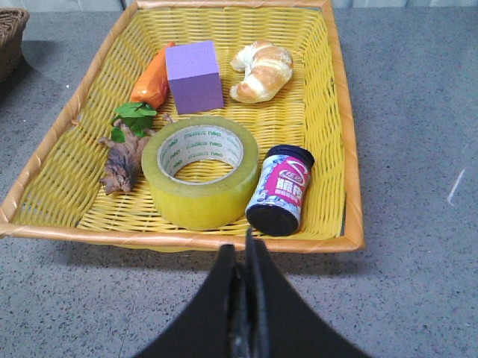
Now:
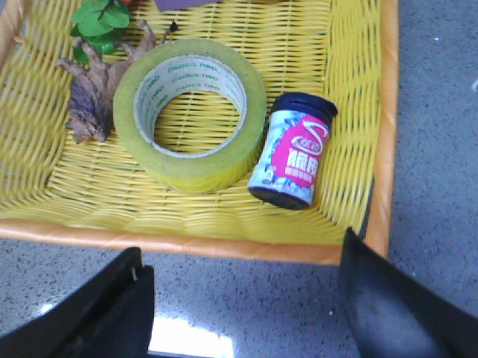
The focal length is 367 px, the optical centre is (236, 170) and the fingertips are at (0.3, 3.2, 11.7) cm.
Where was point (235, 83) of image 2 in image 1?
[235, 141]
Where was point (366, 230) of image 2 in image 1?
[344, 230]
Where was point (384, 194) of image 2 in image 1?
[355, 201]
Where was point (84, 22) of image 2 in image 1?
[124, 111]
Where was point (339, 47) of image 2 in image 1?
[312, 127]
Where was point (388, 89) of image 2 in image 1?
[348, 135]
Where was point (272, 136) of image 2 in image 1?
[264, 173]
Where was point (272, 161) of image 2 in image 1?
[264, 187]
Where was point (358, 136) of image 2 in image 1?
[331, 172]
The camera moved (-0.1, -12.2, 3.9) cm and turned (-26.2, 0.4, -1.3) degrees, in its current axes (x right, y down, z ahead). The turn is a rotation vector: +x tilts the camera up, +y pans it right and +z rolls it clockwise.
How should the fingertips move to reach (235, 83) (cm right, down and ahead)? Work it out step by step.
In image 1: (235, 141)
Lens distortion: small
Without the rotation = (235, 141) rotated by (26.2, -0.4, 1.3) degrees = (235, -48)
Shift in y = -48 - 83 = -131 px
Pixels from centre = -48 - 170 = -218 px
Depth = (focal length · move down - pixels from centre · move ahead) / shift = (367 · (-12.2) - (-218) · 3.9) / (-131) = (-4477.4 - (-850.2)) / (-131) = -3627.2 / (-131) = 27.7 cm
Right of the camera = (x - centre x) · depth / focal length = (235 - 236) · 27.7 / 367 = -0.1 cm
Down from the camera = (y - centre y) · depth / focal length = (83 - 170) · 27.7 / 367 = -6.6 cm
From the fingertips = (right, down, depth) - fingertips = (-0.1, -6.6, 27.7) - (0.3, 3.2, 11.7) = (-0.4, -9.8, 16.0) cm
Between the fingers? no
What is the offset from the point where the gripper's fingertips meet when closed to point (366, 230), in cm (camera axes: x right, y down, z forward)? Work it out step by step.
In image 1: (344, 230)
Lens distortion: small
Without the rotation = (344, 230) rotated by (26.2, -0.4, 1.3) degrees = (345, 61)
Shift in y = 61 - 230 = -169 px
Pixels from centre = 61 - 170 = -109 px
Depth = (focal length · move down - pixels from centre · move ahead) / shift = (367 · (-12.2) - (-109) · 3.9) / (-169) = (-4477.4 - (-425.1)) / (-169) = -4052.3 / (-169) = 24.0 cm
Right of the camera = (x - centre x) · depth / focal length = (366 - 236) · 24.0 / 367 = 8.5 cm
Down from the camera = (y - centre y) · depth / focal length = (230 - 170) · 24.0 / 367 = 3.9 cm
From the fingertips = (right, down, depth) - fingertips = (8.5, 3.9, 24.0) - (0.3, 3.2, 11.7) = (8.2, 0.7, 12.3) cm
Between the fingers? no
